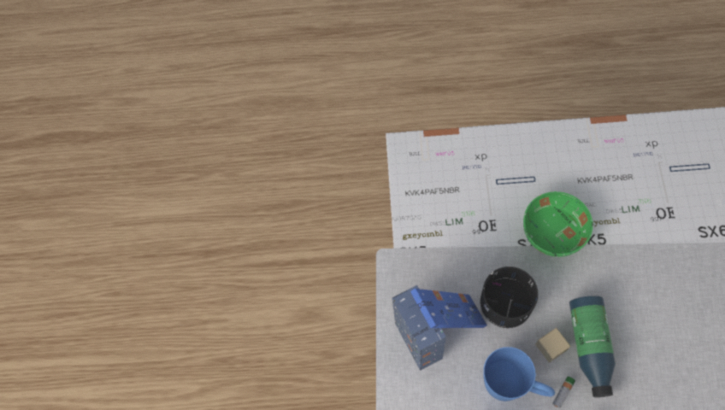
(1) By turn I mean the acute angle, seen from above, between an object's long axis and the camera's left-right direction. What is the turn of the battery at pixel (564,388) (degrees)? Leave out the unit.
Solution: 56
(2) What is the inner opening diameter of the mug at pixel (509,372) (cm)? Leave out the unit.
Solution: 7.4
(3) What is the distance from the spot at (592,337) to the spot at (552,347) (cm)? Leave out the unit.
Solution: 6.1
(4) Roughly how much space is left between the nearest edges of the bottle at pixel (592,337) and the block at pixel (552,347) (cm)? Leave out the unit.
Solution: 1.1
